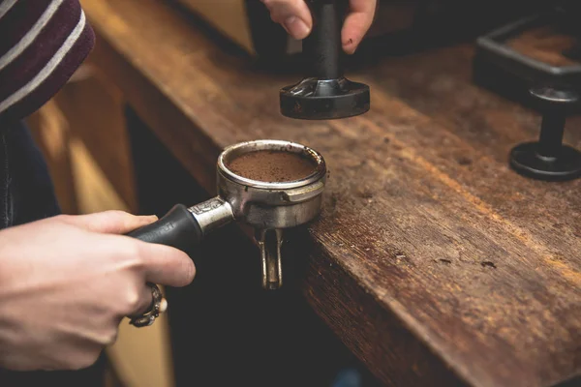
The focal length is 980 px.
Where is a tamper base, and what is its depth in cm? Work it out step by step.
Pixel: (324, 99)
Edge pixels: (280, 101), (370, 97)
Span in pixels = sqrt((370 - 280)^2 + (101 - 97)^2) = 90 px
Real span: about 5.7 cm
Depth = focal length * real span / span in pixels = 980 * 5.7 / 90 = 62.1 cm
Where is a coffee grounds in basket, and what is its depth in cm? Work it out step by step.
Pixel: (272, 165)
Edge pixels: (227, 165), (316, 166)
Span in pixels = sqrt((316 - 227)^2 + (166 - 165)^2) = 89 px
Real span: about 5.8 cm
Depth = focal length * real span / span in pixels = 980 * 5.8 / 89 = 63.9 cm
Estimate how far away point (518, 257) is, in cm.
59.9
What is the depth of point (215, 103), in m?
0.810
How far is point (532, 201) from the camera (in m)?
0.659
